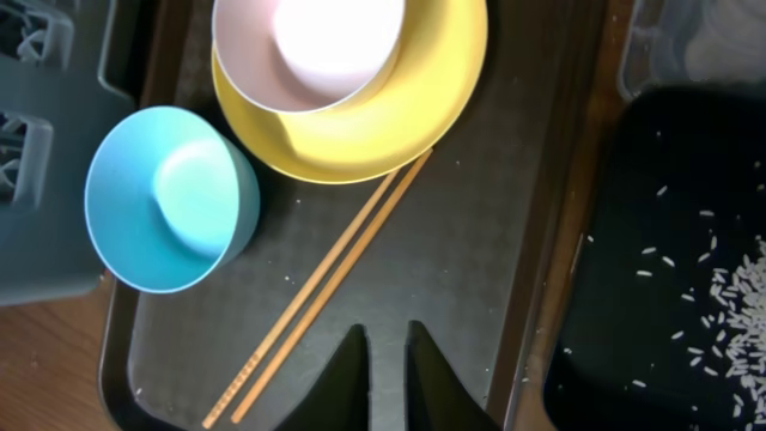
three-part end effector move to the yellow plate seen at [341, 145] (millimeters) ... 27 left, 3 up and 189 forward
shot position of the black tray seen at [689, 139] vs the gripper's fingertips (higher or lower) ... higher
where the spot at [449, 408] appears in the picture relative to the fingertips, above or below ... below
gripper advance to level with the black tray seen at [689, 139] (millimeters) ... 146
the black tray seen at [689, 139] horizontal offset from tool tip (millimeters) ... 175 right
